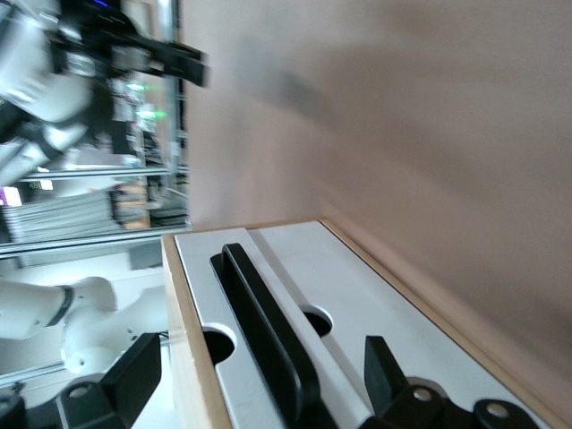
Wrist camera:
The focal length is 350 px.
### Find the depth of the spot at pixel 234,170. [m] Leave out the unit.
0.788

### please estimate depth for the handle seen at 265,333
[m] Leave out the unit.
0.239

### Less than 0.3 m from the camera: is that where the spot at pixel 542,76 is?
yes

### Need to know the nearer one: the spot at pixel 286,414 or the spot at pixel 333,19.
spot at pixel 286,414

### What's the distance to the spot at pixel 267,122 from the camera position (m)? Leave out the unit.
0.589

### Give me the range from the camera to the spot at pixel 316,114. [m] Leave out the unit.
0.444

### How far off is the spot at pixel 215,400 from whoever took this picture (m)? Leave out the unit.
0.202

